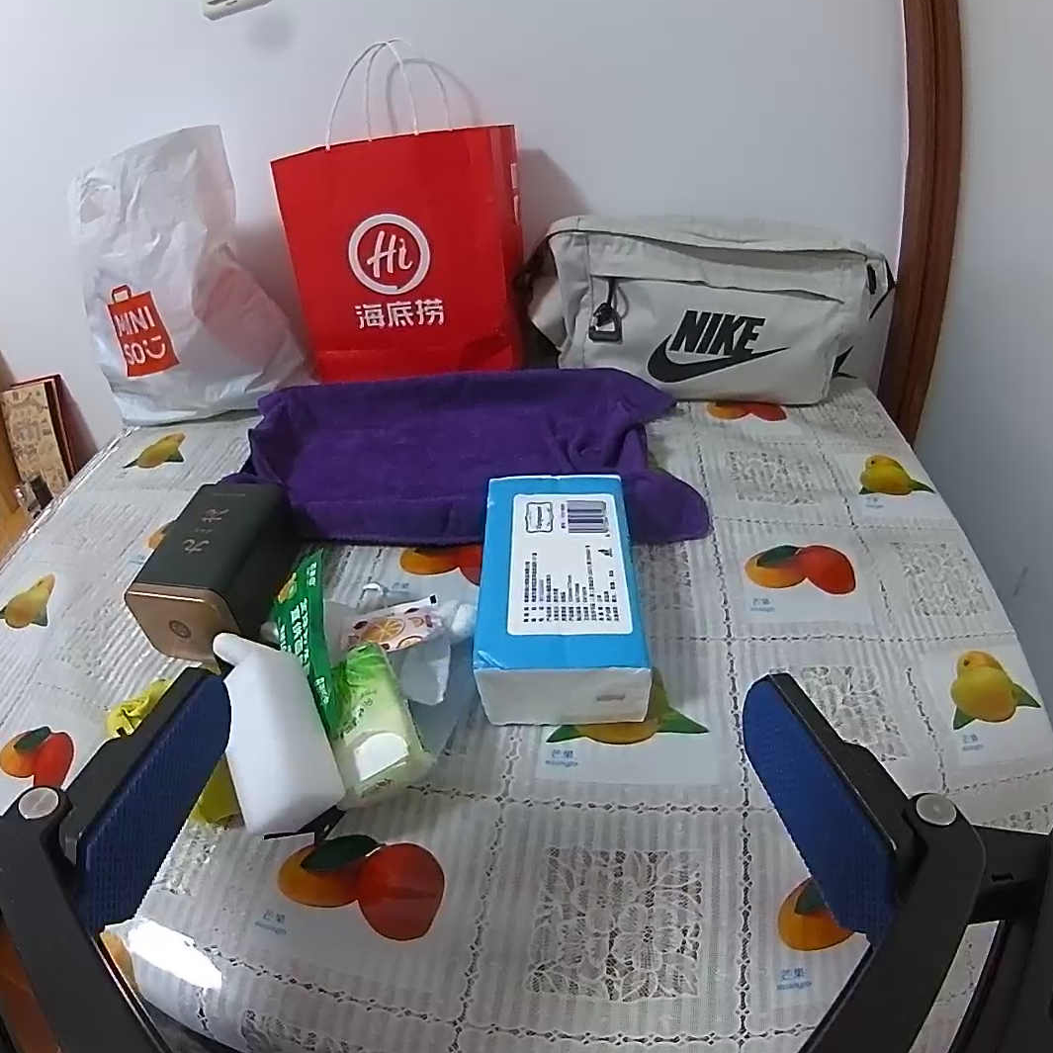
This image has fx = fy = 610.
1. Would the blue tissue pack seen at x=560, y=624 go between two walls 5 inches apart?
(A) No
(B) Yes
B
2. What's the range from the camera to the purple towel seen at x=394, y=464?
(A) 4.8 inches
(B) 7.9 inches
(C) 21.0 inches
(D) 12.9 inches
C
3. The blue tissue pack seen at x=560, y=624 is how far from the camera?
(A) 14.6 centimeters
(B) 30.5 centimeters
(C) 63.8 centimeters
B
